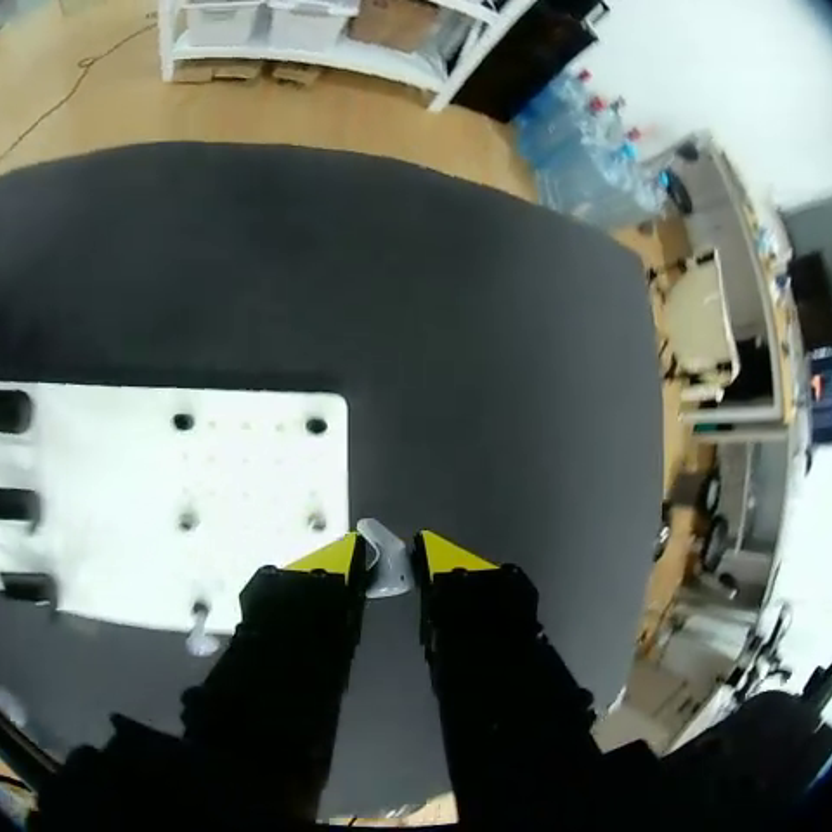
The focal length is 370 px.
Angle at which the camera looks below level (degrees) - 67°
